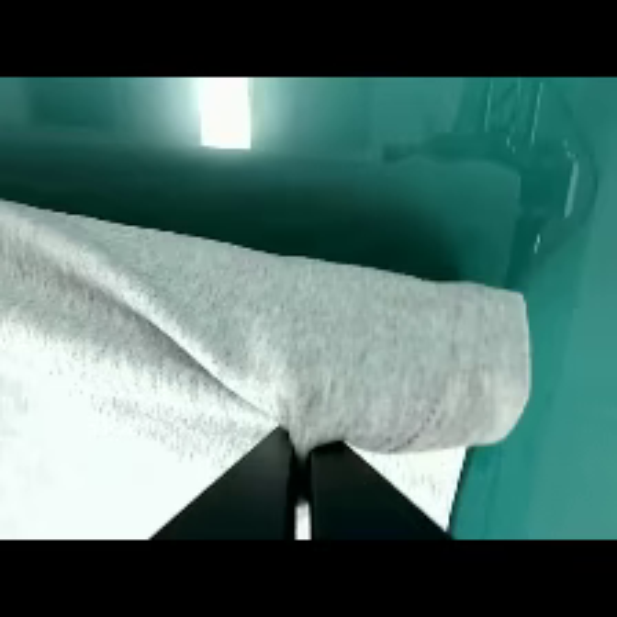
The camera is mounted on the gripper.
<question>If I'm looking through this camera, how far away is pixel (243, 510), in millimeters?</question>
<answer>I'd estimate 113 mm.</answer>
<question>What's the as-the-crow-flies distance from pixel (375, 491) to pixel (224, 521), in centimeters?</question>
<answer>3.1 cm</answer>
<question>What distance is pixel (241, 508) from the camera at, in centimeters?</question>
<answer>11.4 cm from the camera.</answer>
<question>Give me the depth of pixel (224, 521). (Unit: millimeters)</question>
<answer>Estimated at 108 mm.</answer>
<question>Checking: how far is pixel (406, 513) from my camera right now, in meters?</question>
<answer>Around 0.111 m.</answer>
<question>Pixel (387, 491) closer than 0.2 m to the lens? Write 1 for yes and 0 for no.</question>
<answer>1</answer>
